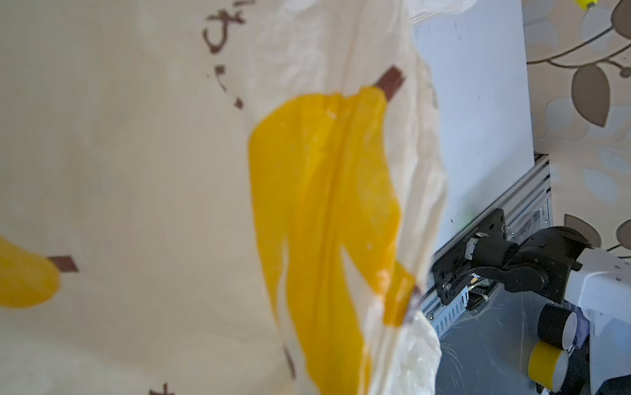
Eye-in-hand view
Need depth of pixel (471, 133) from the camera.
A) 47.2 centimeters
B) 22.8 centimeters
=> A) 47.2 centimeters
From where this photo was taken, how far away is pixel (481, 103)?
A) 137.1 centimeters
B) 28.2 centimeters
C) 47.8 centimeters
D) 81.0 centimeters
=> C) 47.8 centimeters
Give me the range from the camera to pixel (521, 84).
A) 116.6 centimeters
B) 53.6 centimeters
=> B) 53.6 centimeters
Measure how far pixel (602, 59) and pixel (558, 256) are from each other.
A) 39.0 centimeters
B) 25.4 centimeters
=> A) 39.0 centimeters
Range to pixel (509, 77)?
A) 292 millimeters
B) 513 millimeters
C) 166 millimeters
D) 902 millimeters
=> B) 513 millimeters
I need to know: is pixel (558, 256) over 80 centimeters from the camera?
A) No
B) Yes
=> A) No
